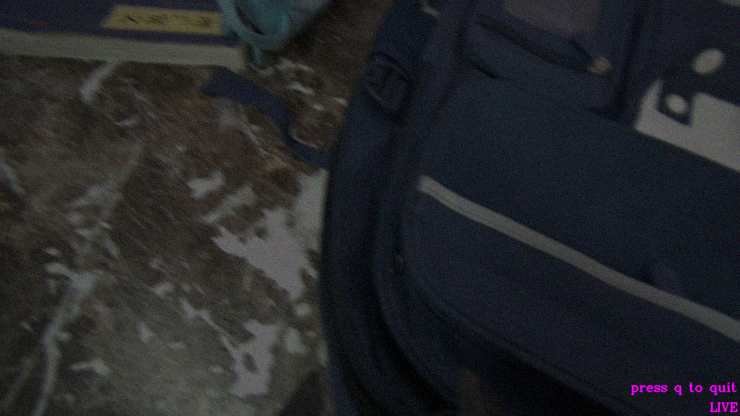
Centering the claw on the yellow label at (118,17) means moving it 0.217m left and 0.111m up.
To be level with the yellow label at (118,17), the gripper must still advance 0.211m.
